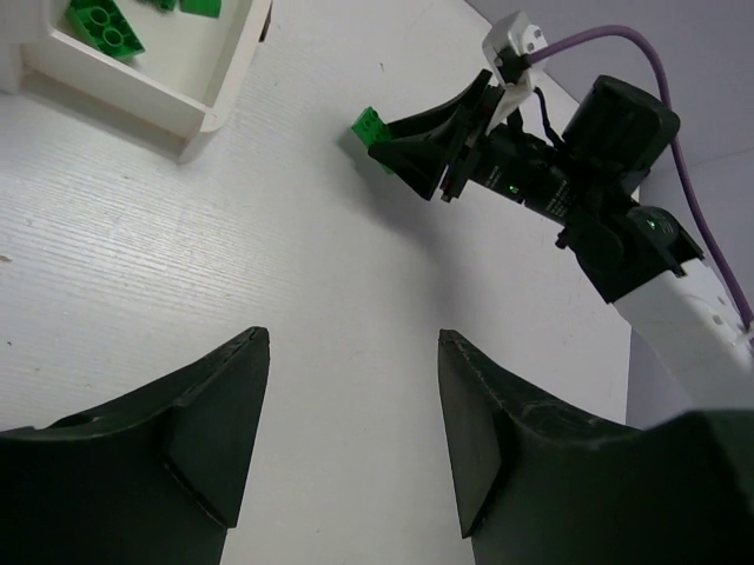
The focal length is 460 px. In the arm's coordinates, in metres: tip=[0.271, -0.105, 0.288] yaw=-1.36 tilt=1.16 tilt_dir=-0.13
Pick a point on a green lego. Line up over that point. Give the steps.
Green lego: pixel (98, 20)
Spot straight below the gripper: (154, 352)
Error right in the picture ≈ -0.065 m
Error up in the picture ≈ 0.241 m
Picture right, in the arm's axes = (cos(yaw), sin(yaw)) = (cos(-1.36), sin(-1.36)) = (0.209, -0.978)
Picture up, in the arm's axes = (-sin(yaw), cos(yaw)) = (0.978, 0.209)
Move = error right × picture right + error up × picture up = -0.065 × (0.209, -0.978) + 0.241 × (0.978, 0.209) = (0.222, 0.114) m
Target = tip + move = (0.271, -0.105) + (0.222, 0.114) = (0.493, 0.009) m
Length of the move = √(0.222² + 0.114²) = 0.250 m
Lined up already (within 0.02 m)? 0.250 ≥ 0.02, so no
